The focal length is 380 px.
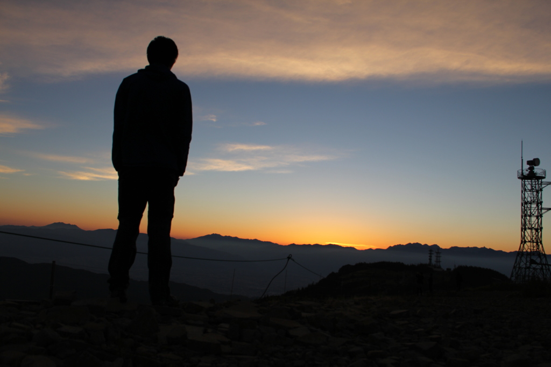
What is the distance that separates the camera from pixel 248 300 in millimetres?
5445

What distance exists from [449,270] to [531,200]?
11.0 m

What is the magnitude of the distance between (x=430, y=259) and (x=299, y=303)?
5659 cm

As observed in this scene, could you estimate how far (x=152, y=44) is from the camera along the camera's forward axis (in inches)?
165

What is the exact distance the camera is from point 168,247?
405 cm

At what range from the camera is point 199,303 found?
4.61 metres

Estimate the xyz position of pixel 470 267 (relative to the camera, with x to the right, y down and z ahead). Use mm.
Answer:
(22616, 9791, 43969)

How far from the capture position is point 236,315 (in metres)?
4.07

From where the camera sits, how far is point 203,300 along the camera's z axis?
506 cm

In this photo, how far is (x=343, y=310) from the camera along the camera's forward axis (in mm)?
5578

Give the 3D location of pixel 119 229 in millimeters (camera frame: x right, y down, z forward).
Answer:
(-1606, 474, 3898)

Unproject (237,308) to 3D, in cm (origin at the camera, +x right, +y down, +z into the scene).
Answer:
(-46, 150, 455)

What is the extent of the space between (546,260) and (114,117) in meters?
38.9

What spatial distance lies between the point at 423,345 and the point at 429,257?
2331 inches

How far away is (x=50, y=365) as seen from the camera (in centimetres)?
226

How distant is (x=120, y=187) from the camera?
3.95 metres
